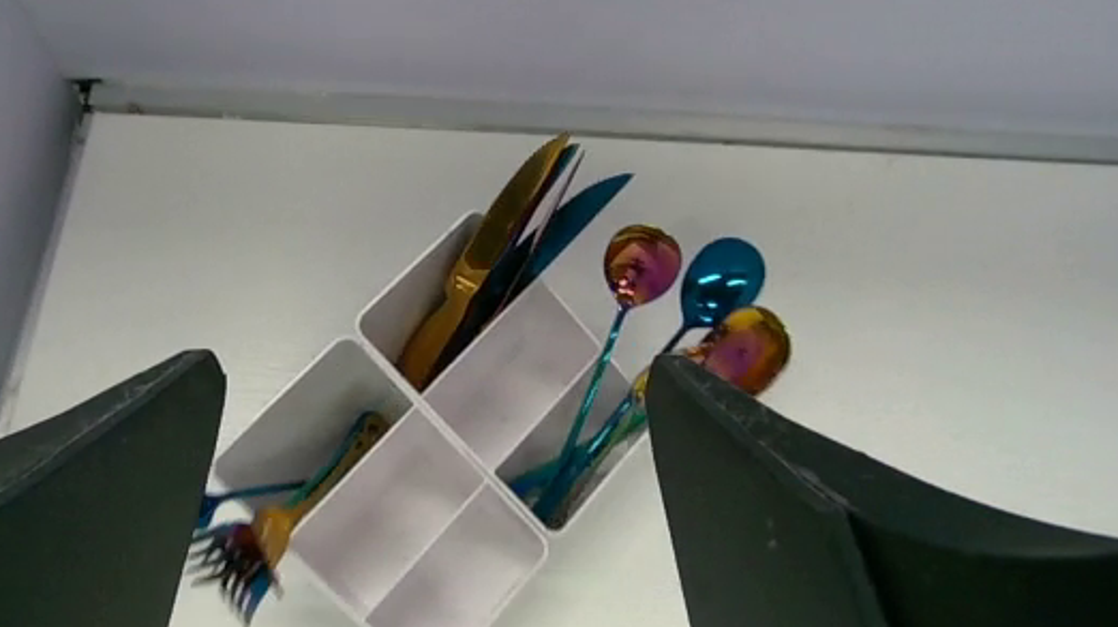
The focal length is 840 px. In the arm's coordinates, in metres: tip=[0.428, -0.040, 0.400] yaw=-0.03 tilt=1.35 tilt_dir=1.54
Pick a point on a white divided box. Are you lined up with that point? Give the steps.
White divided box: at (422, 544)
Spot straight below the gripper: (435, 591)
Gap right in the picture ≈ -0.008 m
Gap up in the picture ≈ 0.026 m
Picture right, in the arm's axes = (cos(yaw), sin(yaw)) = (cos(-0.03), sin(-0.03)) = (1.000, -0.030)
Picture up, in the arm's axes = (-sin(yaw), cos(yaw)) = (0.030, 1.000)
Move = gap right × picture right + gap up × picture up = -0.008 × (1.000, -0.030) + 0.026 × (0.030, 1.000) = (-0.007, 0.026) m
New position = tip + move = (0.428, -0.040) + (-0.007, 0.026) = (0.421, -0.014) m
Distance to move = √((-0.007)² + 0.026²) = 0.027 m
Lined up (within 0.02 m)? 0.027 ≥ 0.02, so no
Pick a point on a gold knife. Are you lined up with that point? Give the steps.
Gold knife: at (519, 197)
Spot straight below the gripper: (435, 591)
Gap right in the picture ≈ 0.038 m
Gap up in the picture ≈ 0.166 m
Picture right, in the arm's axes = (cos(yaw), sin(yaw)) = (cos(-0.03), sin(-0.03)) = (1.000, -0.030)
Picture up, in the arm's axes = (-sin(yaw), cos(yaw)) = (0.030, 1.000)
Move = gap right × picture right + gap up × picture up = 0.038 × (1.000, -0.030) + 0.166 × (0.030, 1.000) = (0.043, 0.165) m
New position = tip + move = (0.428, -0.040) + (0.043, 0.165) = (0.471, 0.125) m
Distance to move = √(0.043² + 0.165²) = 0.171 m
Lined up (within 0.02 m)? 0.171 ≥ 0.02, so no
